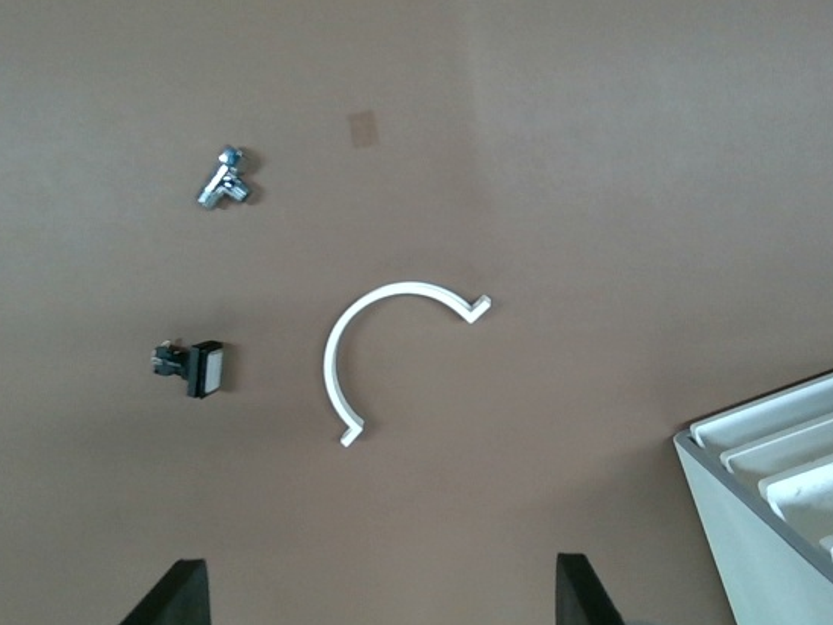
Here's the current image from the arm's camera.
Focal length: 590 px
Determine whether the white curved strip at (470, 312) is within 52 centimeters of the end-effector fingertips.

Yes.

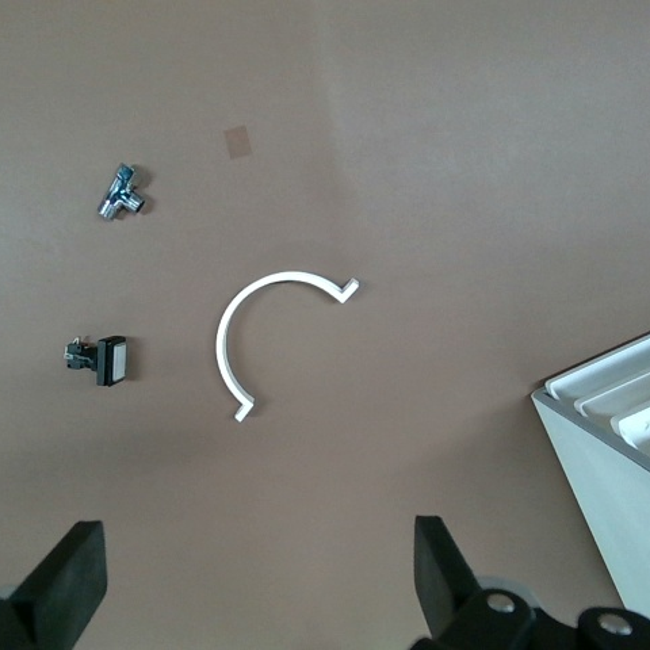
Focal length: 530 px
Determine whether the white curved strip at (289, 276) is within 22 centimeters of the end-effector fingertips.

No.

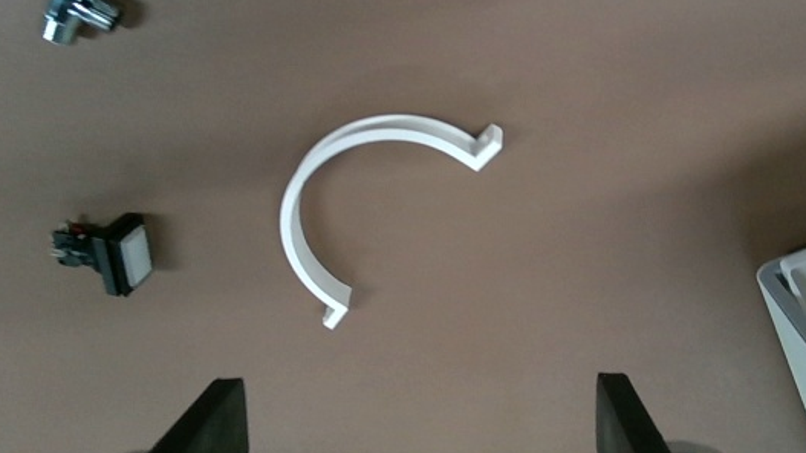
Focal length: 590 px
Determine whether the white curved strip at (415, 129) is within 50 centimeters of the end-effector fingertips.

Yes.

